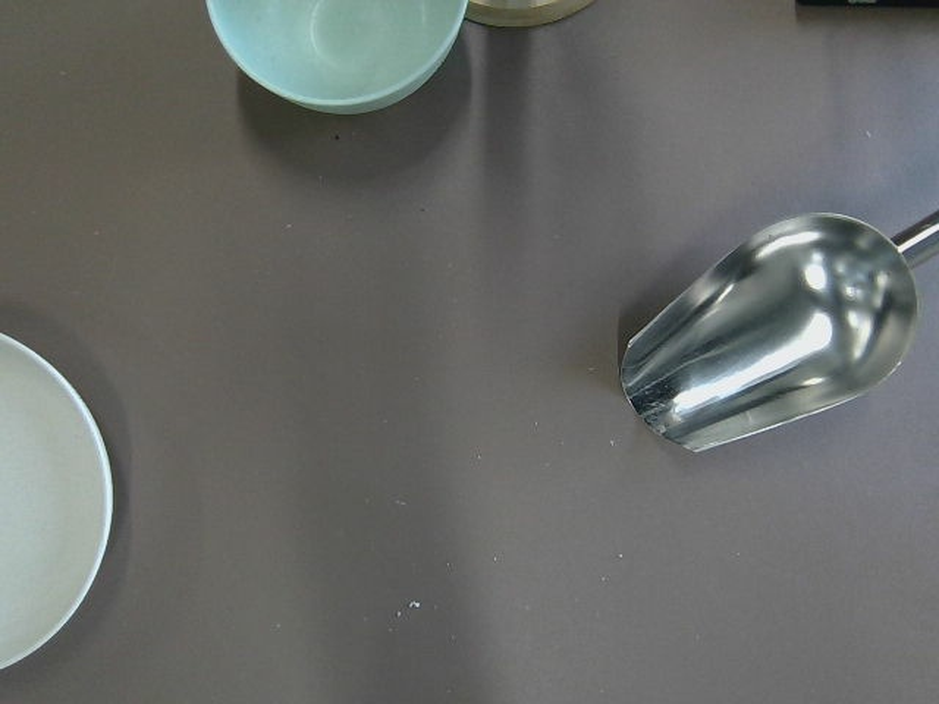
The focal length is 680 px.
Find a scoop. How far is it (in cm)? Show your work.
Pixel: (803, 316)
Edges: (757, 235), (821, 410)
Apparent size = √((821 - 757)² + (410 - 235)²) = 186 px
Actual size ≈ 9.8 cm
Depth = focal length · actual size / apparent size = 680 · 9.8 / 186 = 35.8 cm
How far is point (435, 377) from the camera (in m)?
0.385
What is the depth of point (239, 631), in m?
0.385
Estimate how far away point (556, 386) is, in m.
0.382
